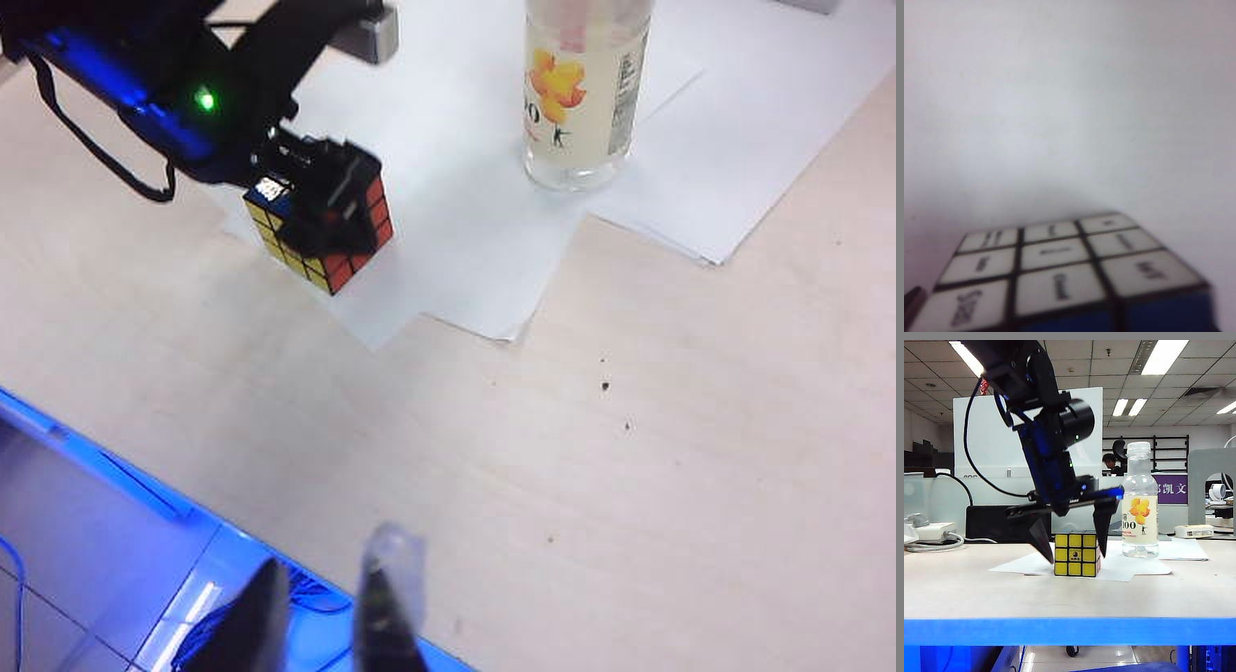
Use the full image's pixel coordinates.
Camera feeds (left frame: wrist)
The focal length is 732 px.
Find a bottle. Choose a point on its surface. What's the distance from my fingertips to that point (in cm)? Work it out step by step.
Where the fingertips would meet: at (320, 567), depth ≈ 9.6 cm
Bottle: at (585, 45), depth ≈ 36.6 cm
Forward = object depth - fingertip depth = 36.6 - 9.6 = 27.0 cm
Right of the fingertips ≈ 10.7 cm
Down from the fingertips ≈ -15.5 cm
Total distance = √(forward² + right² + down²) = √(27.0² + 10.7² + (-15.5)²) = 32.9 cm
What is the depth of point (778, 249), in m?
0.415
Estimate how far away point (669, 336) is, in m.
0.395
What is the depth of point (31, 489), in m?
1.181
